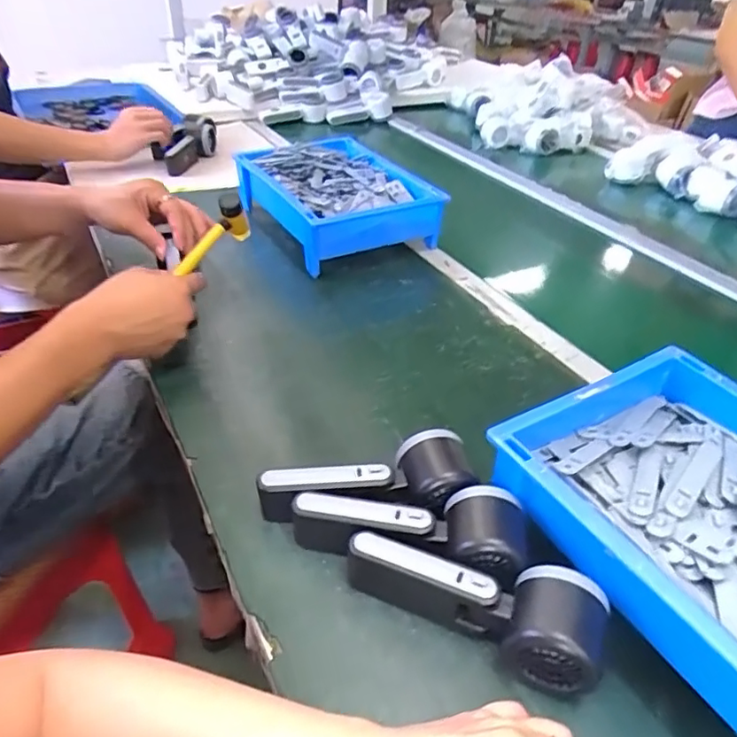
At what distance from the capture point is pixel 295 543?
1.397 ft

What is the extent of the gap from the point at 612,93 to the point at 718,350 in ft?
2.737

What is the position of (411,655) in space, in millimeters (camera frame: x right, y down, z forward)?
(28, 186, 362)

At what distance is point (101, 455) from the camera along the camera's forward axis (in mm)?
671

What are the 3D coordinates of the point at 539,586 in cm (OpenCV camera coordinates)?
(10.8, 13.7, 35.2)

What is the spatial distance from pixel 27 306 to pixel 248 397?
941 mm

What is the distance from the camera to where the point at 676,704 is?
0.341 m

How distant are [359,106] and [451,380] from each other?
1.046 metres

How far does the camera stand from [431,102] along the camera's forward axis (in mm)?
1554

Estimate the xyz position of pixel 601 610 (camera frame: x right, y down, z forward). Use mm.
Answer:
(145, 150, 347)

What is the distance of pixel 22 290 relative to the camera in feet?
3.954

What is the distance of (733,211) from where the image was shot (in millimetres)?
990

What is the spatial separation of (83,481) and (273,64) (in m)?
1.205

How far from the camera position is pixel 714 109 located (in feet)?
4.653

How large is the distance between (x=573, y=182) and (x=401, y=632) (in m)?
1.119

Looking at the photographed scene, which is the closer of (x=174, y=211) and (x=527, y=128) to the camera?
(x=174, y=211)

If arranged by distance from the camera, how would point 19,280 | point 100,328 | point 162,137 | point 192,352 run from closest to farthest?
point 100,328 → point 192,352 → point 162,137 → point 19,280

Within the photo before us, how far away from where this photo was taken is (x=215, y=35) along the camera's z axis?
143.2 cm

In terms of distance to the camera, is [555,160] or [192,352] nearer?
[192,352]

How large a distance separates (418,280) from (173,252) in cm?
31.4

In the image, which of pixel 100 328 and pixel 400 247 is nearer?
pixel 100 328

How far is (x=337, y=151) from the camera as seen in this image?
0.901 m

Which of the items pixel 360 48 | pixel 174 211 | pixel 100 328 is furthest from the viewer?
pixel 360 48
